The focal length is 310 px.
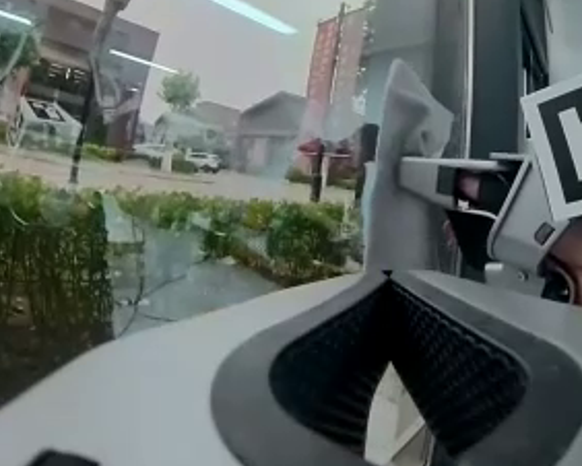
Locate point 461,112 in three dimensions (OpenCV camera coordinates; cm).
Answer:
(40.4, -27.5, 62.7)

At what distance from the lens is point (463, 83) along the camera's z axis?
612mm

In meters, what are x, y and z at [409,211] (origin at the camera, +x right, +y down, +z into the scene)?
(0.091, -0.014, 0.234)

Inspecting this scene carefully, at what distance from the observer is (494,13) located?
0.532 meters

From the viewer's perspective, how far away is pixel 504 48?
543 mm

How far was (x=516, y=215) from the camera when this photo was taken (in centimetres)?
13.0

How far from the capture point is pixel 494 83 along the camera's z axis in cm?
57.4

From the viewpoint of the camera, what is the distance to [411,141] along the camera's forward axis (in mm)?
226

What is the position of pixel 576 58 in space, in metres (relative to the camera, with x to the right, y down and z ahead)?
(1.406, -0.779, 0.942)

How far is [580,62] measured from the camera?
3.072 feet

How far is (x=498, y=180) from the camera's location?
152 millimetres

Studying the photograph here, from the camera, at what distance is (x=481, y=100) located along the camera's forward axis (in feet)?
1.957
